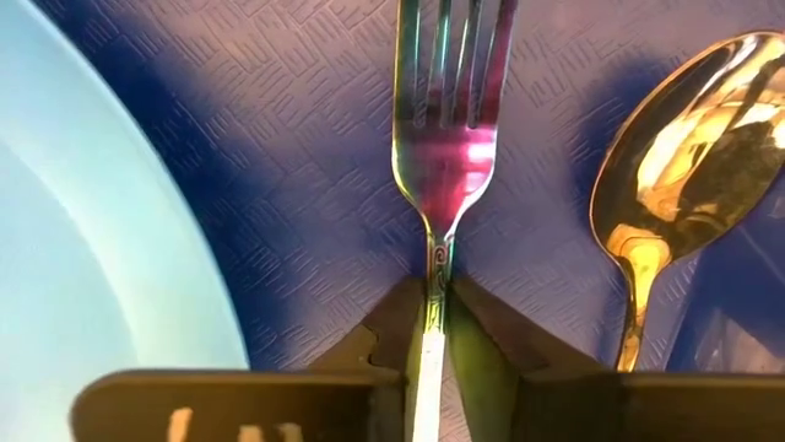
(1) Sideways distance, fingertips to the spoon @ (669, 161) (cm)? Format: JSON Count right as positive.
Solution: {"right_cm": 5.5}
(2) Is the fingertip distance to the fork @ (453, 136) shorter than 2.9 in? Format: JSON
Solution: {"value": true}
